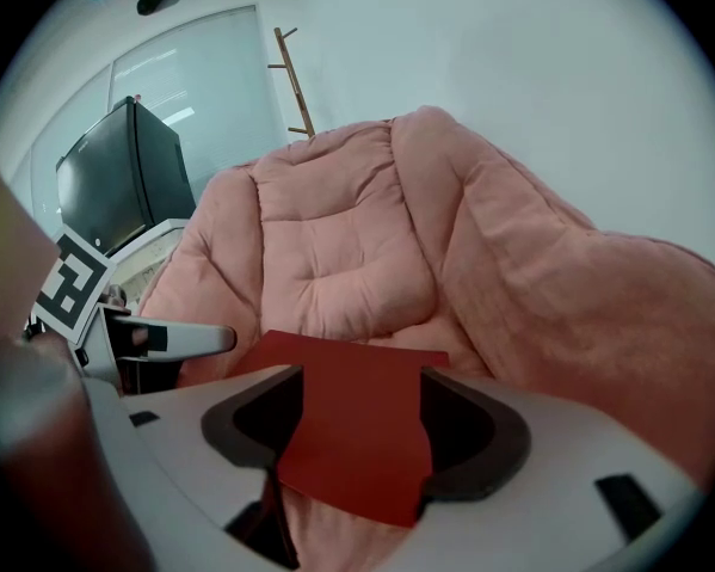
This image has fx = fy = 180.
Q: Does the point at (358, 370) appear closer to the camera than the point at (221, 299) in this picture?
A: yes
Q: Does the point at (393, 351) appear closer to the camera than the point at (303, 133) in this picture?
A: yes
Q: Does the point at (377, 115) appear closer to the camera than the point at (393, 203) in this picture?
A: no
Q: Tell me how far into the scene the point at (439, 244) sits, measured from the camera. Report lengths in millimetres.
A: About 280 mm from the camera.
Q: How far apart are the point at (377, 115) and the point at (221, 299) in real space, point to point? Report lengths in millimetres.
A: Straight line: 726 mm.
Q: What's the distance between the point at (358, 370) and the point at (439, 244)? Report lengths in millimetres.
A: It comes to 232 mm.
